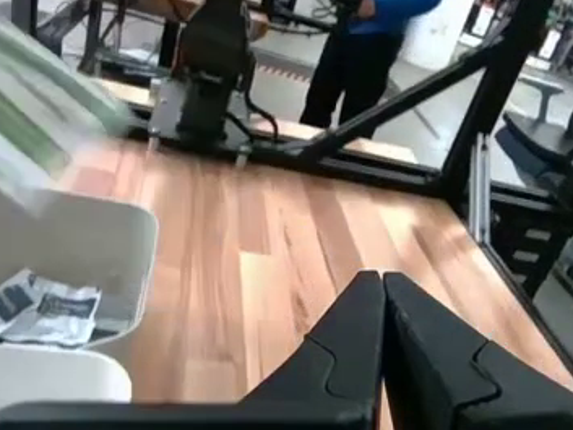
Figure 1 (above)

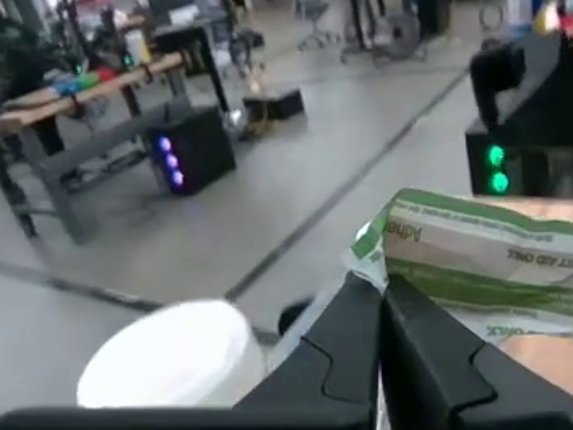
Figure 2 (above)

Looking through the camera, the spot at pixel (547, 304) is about 4.7 in away.
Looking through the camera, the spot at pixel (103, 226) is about 140.2 in away.
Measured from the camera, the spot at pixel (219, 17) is 170.5 in away.
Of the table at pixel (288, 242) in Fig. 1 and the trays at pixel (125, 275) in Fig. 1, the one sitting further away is the table.
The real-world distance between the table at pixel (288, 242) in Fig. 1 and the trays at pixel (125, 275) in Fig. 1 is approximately 7.6 in.
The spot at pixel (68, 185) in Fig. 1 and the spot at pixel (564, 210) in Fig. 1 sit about 27.2 in from each other.
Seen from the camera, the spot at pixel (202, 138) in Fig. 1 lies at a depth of 25.8 in.
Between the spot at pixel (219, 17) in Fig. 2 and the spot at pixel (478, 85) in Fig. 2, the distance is 172.4 in.
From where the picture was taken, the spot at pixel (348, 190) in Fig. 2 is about 120.2 in away.
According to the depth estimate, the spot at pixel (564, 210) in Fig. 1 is 30.8 in from the camera.
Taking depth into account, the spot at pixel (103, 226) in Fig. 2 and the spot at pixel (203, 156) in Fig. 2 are 31.2 in apart.
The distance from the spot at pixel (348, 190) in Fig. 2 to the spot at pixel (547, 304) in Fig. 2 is 116.3 in.
